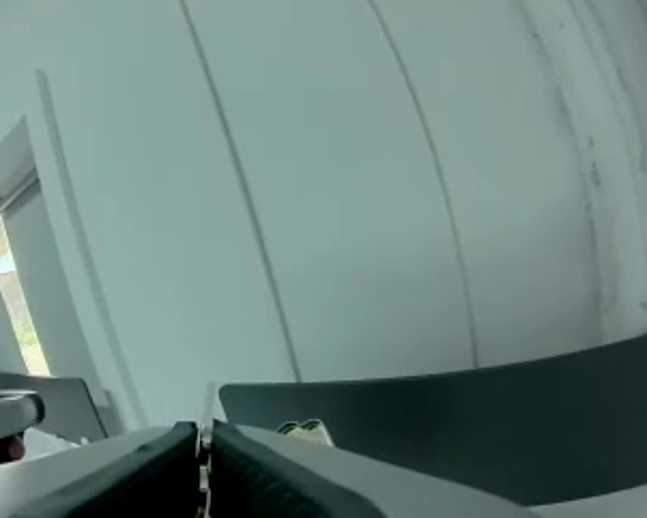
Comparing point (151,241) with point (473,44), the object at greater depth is point (151,241).
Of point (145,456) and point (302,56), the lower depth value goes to point (145,456).
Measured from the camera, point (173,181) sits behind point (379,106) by 8.9 cm.
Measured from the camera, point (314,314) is 56.3 cm away.
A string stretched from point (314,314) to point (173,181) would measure 36.9 cm.
